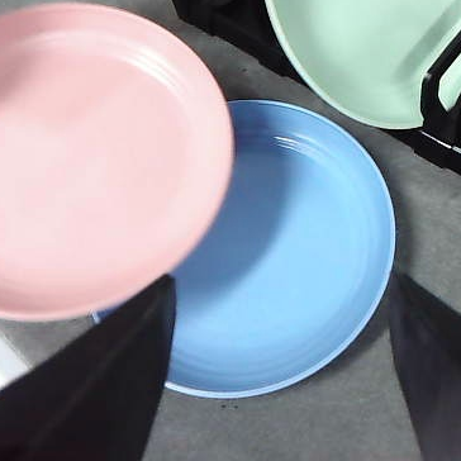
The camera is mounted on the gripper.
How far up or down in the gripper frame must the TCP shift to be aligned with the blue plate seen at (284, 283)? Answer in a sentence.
The up/down move of the end effector in its own frame that lines it up with the blue plate seen at (284, 283) is 0.134 meters down.

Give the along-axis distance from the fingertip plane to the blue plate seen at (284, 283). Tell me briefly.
About 0.204 meters along the axis.

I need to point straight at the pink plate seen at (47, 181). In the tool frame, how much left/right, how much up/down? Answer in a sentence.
The sideways and vertical offset from the gripper's axis to the pink plate seen at (47, 181) is 0.138 meters left and 0.066 meters down.

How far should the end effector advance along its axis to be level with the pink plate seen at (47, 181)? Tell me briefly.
0.208 meters forward.

